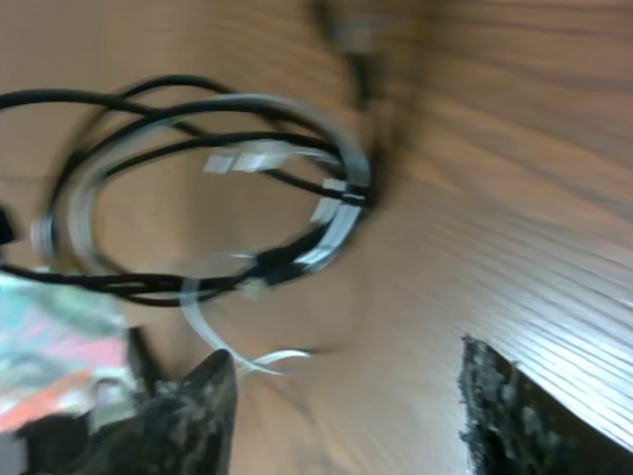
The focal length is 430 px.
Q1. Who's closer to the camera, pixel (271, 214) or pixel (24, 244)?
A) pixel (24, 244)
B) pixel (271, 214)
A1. B) pixel (271, 214)

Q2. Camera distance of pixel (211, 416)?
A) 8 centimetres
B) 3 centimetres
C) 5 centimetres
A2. A) 8 centimetres

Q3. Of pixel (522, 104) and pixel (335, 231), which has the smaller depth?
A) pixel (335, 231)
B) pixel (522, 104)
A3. B) pixel (522, 104)

